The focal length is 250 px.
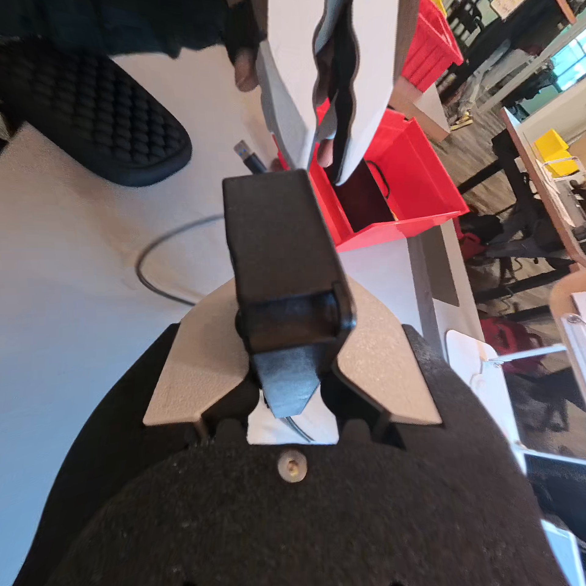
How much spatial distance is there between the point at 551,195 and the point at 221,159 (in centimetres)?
184.7

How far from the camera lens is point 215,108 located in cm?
37.1

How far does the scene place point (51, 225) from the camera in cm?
22.3

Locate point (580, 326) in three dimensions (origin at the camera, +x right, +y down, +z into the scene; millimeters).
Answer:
(366, 42, 313)

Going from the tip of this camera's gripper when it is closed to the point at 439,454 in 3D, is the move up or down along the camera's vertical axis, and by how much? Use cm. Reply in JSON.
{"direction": "down", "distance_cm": 4.4}

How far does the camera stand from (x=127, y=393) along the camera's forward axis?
6.8cm

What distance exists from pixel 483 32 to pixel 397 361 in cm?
387.5

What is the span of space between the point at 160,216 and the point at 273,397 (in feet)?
0.868

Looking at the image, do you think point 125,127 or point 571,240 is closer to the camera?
point 125,127

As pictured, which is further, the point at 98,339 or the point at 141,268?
the point at 141,268

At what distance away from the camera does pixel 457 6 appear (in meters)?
2.733

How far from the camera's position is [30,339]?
191mm

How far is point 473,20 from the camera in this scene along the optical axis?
8.933 ft

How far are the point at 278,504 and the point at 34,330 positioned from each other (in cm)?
25.1

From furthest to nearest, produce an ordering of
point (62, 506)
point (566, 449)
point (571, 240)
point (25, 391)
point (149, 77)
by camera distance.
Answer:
point (566, 449), point (571, 240), point (149, 77), point (25, 391), point (62, 506)

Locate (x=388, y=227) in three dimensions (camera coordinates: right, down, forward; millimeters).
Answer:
(128, -88, 331)

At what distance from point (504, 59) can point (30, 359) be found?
430.3 centimetres

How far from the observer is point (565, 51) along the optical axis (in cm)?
370.4

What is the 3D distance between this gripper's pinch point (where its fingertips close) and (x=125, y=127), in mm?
281

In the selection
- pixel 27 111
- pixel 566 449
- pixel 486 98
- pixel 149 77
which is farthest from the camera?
pixel 486 98

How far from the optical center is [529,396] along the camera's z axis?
5.798ft

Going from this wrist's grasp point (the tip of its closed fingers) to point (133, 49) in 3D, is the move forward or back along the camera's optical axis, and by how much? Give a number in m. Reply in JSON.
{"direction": "forward", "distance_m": 0.095}

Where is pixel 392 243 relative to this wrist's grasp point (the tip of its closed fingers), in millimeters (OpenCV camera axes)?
(194, -87, 331)

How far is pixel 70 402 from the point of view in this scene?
0.190m

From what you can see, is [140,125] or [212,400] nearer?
[212,400]

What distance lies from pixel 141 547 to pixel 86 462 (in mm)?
25

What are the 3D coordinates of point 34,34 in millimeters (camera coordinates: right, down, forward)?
(-249, -249, 237)
